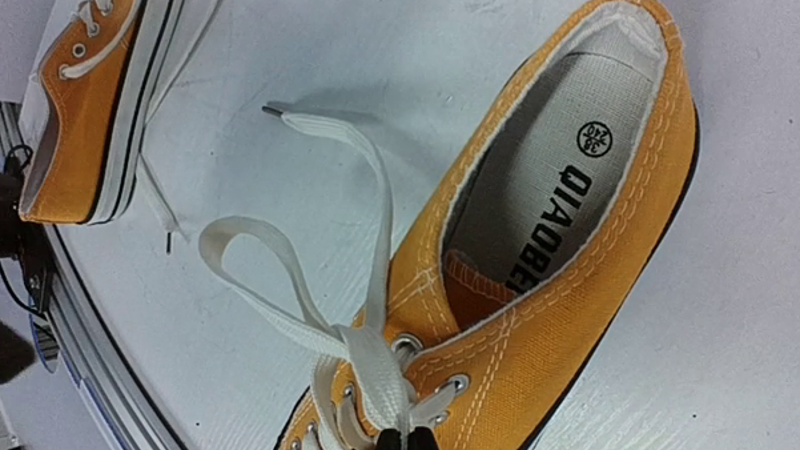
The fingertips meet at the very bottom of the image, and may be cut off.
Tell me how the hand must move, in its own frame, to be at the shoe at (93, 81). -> left by 20.0 centimetres, up by 5.7 centimetres and forward by 18.6 centimetres
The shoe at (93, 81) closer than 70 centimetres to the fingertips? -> yes
